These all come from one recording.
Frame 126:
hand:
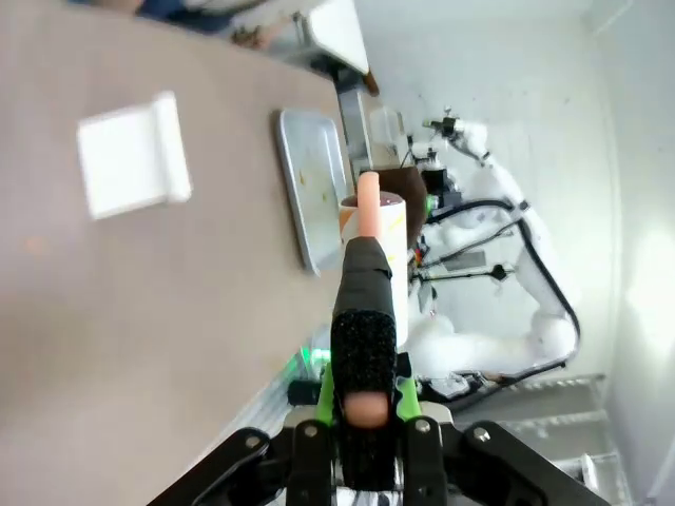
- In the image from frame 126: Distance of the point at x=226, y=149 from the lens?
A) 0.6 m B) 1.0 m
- A
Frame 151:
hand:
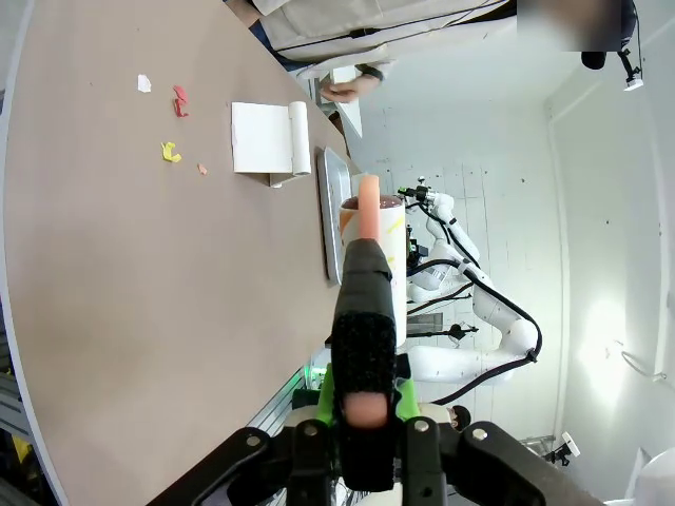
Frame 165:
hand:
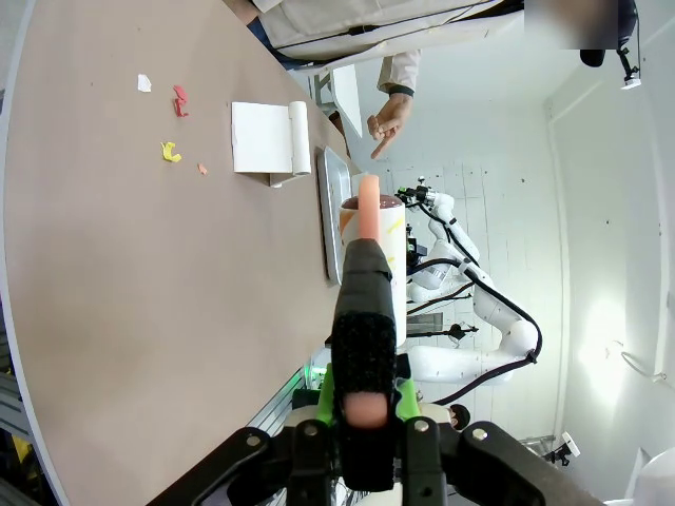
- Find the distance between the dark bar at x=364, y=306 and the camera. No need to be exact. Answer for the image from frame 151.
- 0.1 m.
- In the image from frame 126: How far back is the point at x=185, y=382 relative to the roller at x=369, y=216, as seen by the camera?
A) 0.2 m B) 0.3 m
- B
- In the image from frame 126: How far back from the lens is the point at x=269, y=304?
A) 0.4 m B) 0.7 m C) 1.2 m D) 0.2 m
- B
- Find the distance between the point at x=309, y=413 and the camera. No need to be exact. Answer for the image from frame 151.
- 0.1 m.
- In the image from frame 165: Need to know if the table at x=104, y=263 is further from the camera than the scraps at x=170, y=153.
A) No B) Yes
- A
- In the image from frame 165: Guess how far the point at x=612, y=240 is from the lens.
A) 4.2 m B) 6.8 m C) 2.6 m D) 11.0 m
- C
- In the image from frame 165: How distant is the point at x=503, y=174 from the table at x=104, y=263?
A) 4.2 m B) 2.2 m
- A
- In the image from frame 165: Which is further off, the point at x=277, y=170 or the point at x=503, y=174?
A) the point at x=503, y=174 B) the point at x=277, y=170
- A
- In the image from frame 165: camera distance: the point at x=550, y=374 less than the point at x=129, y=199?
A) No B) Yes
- A
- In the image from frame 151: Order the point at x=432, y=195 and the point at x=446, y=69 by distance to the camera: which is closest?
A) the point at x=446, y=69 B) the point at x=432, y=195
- B
